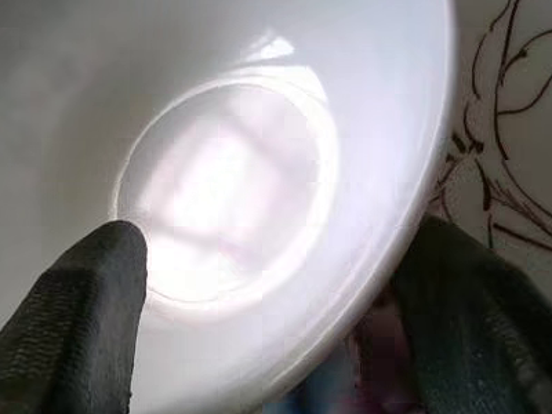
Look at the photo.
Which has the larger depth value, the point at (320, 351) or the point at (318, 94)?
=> the point at (318, 94)
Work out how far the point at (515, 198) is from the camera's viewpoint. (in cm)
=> about 11.5 cm
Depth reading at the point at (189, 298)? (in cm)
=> about 13.2 cm
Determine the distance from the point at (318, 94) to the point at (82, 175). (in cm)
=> about 6.6 cm
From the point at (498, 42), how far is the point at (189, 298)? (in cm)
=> about 8.7 cm
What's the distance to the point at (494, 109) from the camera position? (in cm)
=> about 11.8 cm
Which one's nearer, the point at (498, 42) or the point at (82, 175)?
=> the point at (498, 42)
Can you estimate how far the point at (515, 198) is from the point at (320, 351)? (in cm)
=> about 6.2 cm
